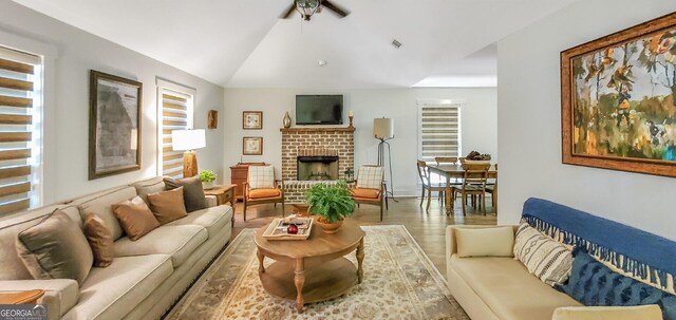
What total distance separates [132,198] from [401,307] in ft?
8.75

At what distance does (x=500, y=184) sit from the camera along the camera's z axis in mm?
3352

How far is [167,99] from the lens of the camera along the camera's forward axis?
432 centimetres

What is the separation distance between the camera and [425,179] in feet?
21.0

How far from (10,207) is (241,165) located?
3.96m

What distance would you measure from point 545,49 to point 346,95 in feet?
14.4

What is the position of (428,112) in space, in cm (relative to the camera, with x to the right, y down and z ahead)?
(201, -106, 684)

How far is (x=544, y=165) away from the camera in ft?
8.65

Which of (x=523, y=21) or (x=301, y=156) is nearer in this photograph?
(x=523, y=21)

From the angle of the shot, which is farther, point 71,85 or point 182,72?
point 182,72

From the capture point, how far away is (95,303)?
65.5 inches

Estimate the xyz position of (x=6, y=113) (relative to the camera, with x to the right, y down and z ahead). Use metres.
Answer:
(-2.39, -0.34, 2.21)

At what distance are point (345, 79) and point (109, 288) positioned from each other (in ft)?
17.3

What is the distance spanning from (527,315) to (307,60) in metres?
5.03

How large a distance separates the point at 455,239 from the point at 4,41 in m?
3.55

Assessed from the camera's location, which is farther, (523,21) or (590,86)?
(523,21)

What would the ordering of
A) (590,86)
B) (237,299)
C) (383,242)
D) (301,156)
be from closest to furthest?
(590,86)
(237,299)
(383,242)
(301,156)

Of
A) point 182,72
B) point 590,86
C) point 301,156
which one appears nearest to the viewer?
point 590,86

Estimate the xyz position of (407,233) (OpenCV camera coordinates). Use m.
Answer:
(0.95, 1.01, 4.19)

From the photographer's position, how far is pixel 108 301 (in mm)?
1710

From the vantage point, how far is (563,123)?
2.37 meters

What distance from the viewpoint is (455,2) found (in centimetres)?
296

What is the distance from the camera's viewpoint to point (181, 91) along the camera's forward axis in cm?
453
